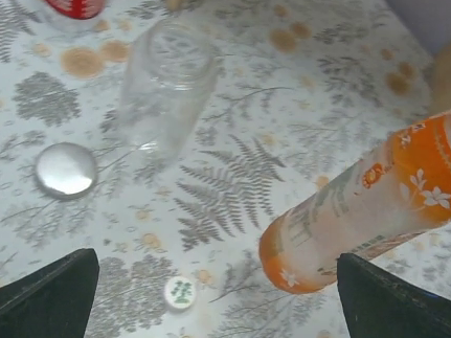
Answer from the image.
[request] If the lens is focused on the orange-liquid bottle at (443,163), should I tell the photographer to turn the focus farther or nearer to sharpen the silver cap at (66,169)?
[reply] farther
[request] Panning a tight window horizontally from the orange-liquid bottle at (443,163) toward the silver cap at (66,169): is that a pan to the left or right?
[reply] left
[request] If two balls were rolled at equal speed straight from the camera, one to the orange-liquid bottle at (443,163) and one to the silver cap at (66,169), which object would be hit later, the orange-liquid bottle at (443,163) or the silver cap at (66,169)?
[reply] the silver cap
[request] Put a dot at the midpoint of the silver cap at (66,169) and the orange-liquid bottle at (443,163): is the orange-liquid bottle at (443,163) to the dot's right or left?
[reply] right
